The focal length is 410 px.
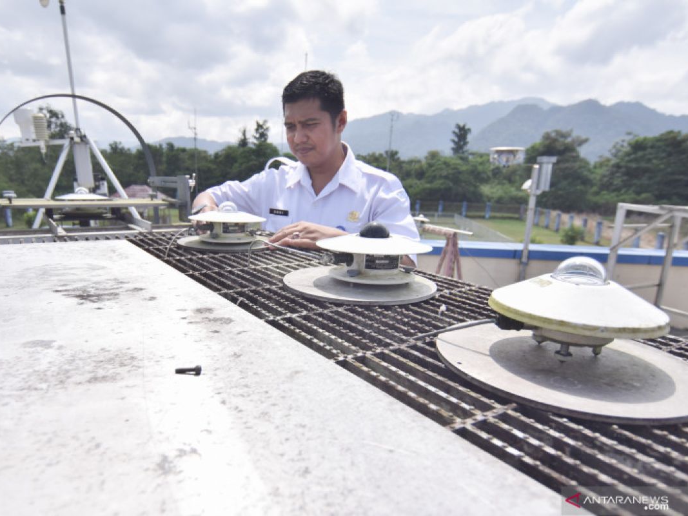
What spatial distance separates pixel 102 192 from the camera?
7.79m

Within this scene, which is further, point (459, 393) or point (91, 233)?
point (91, 233)

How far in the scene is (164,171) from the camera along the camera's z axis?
38183 millimetres

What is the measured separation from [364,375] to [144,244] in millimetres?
2467

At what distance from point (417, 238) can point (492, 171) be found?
5713 cm

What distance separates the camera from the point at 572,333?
3.57ft

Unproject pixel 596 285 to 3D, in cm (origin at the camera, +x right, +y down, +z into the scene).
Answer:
(72, 8, 119)

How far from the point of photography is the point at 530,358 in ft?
4.04

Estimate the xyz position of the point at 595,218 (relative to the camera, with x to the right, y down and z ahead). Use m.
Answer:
(25.33, -4.00, 41.80)

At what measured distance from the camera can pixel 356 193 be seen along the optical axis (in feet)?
11.8

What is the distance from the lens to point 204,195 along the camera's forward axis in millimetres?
3788

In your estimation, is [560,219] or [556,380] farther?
[560,219]

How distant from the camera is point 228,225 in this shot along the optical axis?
2.95 m

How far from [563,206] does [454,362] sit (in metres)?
49.8

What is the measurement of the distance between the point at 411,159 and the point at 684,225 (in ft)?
114

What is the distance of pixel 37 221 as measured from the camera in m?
6.70

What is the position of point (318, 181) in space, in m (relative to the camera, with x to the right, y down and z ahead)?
(-0.24, -0.70, 3.79)

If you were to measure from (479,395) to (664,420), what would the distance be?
0.40m

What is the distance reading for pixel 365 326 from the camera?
5.12 ft

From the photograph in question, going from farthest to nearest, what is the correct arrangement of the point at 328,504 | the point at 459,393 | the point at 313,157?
the point at 313,157, the point at 459,393, the point at 328,504

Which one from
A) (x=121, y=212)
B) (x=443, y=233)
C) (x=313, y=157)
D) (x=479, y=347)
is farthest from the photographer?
(x=443, y=233)

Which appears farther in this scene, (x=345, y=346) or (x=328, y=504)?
(x=345, y=346)

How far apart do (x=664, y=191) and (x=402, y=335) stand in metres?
47.7
